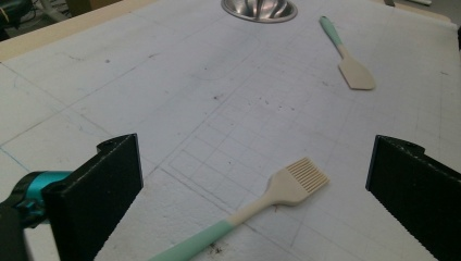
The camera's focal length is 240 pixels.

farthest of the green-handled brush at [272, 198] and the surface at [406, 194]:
The green-handled brush at [272, 198]
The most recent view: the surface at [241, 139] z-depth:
9 inches
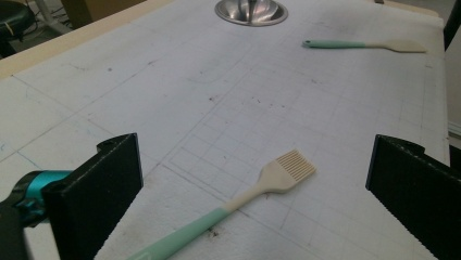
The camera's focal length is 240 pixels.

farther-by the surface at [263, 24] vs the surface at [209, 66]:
4 inches
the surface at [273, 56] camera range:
14 inches
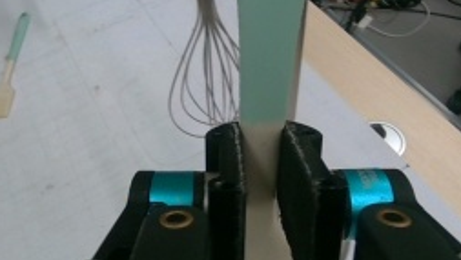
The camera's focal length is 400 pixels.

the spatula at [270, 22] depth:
4 inches
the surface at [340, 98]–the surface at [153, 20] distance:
11 inches
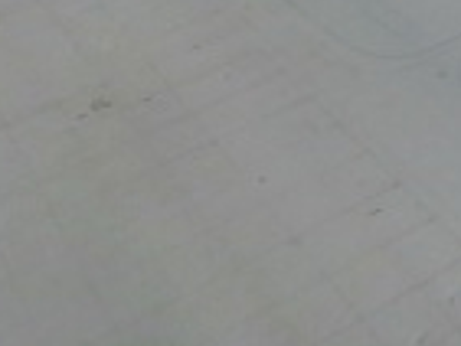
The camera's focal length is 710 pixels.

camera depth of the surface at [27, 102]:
12 inches
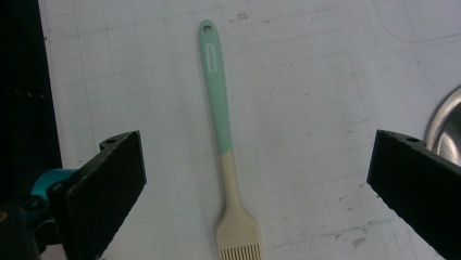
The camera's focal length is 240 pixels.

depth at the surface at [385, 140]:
3 inches
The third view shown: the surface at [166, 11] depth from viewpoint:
23 inches
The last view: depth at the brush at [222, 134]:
7 inches
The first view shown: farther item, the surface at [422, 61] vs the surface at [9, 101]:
The surface at [422, 61]
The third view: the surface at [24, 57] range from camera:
22 inches
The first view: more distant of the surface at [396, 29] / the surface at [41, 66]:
The surface at [396, 29]
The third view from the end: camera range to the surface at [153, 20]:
23 inches
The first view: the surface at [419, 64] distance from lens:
14 inches
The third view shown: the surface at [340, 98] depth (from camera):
19 inches
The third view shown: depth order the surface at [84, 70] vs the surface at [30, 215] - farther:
The surface at [84, 70]
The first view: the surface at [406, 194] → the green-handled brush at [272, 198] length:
5 inches
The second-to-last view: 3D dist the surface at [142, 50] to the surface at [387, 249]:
6 inches
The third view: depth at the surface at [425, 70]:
53 inches
